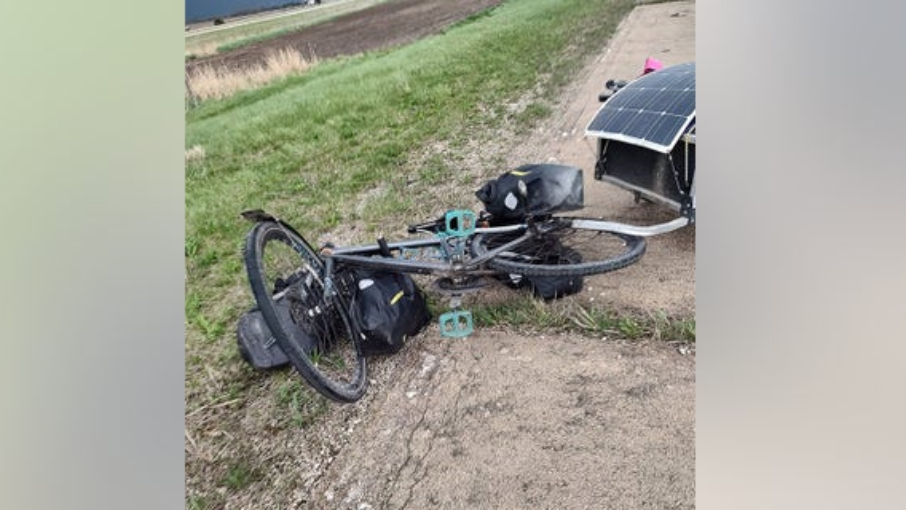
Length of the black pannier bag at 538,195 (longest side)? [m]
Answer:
0.38 metres
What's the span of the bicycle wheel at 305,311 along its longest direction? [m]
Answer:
0.70 metres
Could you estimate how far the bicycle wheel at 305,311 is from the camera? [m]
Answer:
2.39 metres
